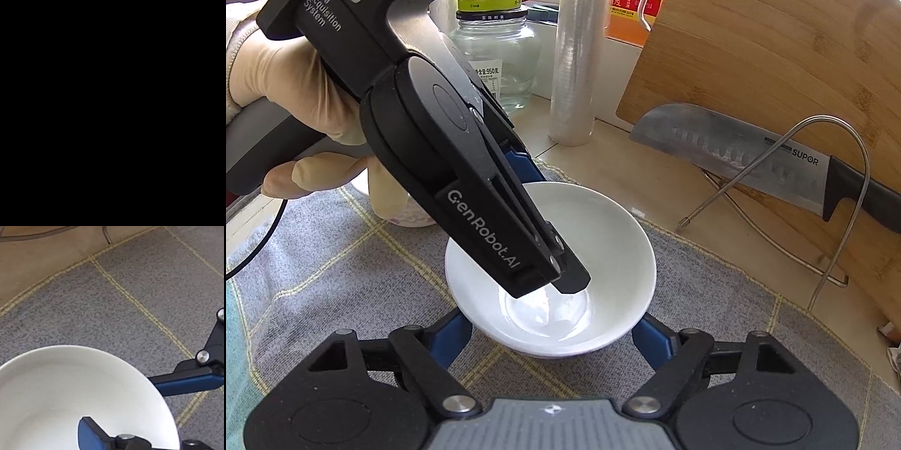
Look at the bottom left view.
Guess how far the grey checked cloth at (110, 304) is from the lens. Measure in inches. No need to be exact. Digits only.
11
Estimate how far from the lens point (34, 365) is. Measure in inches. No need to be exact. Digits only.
6
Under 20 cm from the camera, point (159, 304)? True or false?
False
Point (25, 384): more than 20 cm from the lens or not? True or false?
False
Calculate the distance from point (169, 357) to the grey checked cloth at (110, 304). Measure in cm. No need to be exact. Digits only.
7
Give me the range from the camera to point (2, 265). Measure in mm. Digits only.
250
